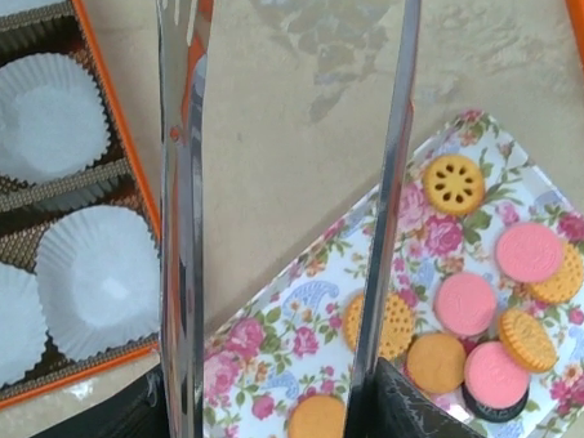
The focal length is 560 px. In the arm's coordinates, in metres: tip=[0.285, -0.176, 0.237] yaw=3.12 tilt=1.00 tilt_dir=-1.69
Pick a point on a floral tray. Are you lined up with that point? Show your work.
Floral tray: at (276, 352)
Spot straight below the gripper: (245, 367)
Gap right in the picture ≈ 0.020 m
Gap up in the picture ≈ 0.009 m
Picture right, in the arm's axes = (cos(yaw), sin(yaw)) = (cos(3.12), sin(3.12)) = (-1.000, 0.022)
Picture up, in the arm's axes = (-sin(yaw), cos(yaw)) = (-0.022, -1.000)
Move = gap right · picture right + gap up · picture up = 0.020 · (-1.000, 0.022) + 0.009 · (-0.022, -1.000) = (-0.020, -0.009) m
Goal = tip + move = (0.285, -0.176) + (-0.020, -0.009) = (0.265, -0.185) m
Distance to move = √((-0.020)² + (-0.009)²) = 0.022 m
Lined up (within 0.02 m)? 0.022 ≥ 0.02, so no
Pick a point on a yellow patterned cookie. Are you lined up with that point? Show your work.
Yellow patterned cookie: at (531, 349)
Spot straight below the gripper: (245, 367)
Gap right in the picture ≈ 0.185 m
Gap up in the picture ≈ 0.011 m
Picture right, in the arm's axes = (cos(yaw), sin(yaw)) = (cos(3.12), sin(3.12)) = (-1.000, 0.022)
Picture up, in the arm's axes = (-sin(yaw), cos(yaw)) = (-0.022, -1.000)
Move = gap right · picture right + gap up · picture up = 0.185 · (-1.000, 0.022) + 0.011 · (-0.022, -1.000) = (-0.185, -0.007) m
Goal = tip + move = (0.285, -0.176) + (-0.185, -0.007) = (0.100, -0.183) m
Distance to move = √((-0.185)² + (-0.007)²) = 0.185 m
Lined up (within 0.02 m)? 0.185 ≥ 0.02, so no
